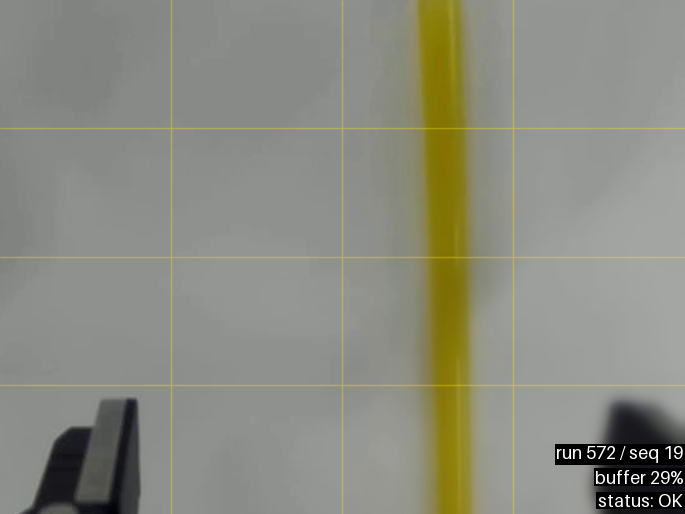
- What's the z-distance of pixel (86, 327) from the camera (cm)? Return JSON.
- {"value_cm": 18.5}
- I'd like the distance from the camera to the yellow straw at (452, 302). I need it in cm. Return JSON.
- {"value_cm": 18.9}
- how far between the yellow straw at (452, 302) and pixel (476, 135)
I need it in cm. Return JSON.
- {"value_cm": 3.6}
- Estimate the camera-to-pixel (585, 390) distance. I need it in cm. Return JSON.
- {"value_cm": 19.9}
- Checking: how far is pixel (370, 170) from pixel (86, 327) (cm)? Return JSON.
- {"value_cm": 7.2}
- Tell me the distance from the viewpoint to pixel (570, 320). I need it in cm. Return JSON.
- {"value_cm": 19.3}
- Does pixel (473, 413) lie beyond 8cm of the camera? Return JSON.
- {"value": true}
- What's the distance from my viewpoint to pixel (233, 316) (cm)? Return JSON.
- {"value_cm": 18.7}
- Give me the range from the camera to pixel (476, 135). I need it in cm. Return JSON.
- {"value_cm": 17.7}
